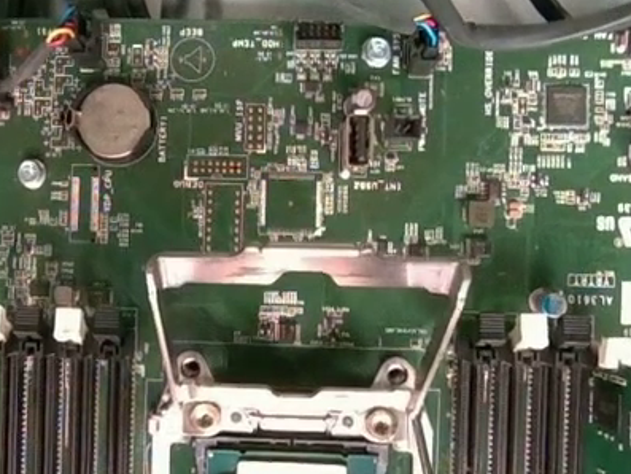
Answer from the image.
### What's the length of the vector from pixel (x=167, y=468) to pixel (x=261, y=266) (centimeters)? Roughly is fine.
6 cm.

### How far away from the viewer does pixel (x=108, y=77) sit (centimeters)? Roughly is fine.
17 cm.

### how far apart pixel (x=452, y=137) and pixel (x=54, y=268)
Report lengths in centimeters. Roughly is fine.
12 cm.

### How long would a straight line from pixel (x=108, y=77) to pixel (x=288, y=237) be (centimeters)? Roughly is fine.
7 cm.

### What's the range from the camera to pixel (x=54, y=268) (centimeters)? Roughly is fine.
17 cm.

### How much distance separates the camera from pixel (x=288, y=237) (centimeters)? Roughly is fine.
17 cm.

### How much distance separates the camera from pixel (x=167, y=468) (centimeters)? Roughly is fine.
17 cm.

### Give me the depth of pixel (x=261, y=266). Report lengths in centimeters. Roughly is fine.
17 cm.

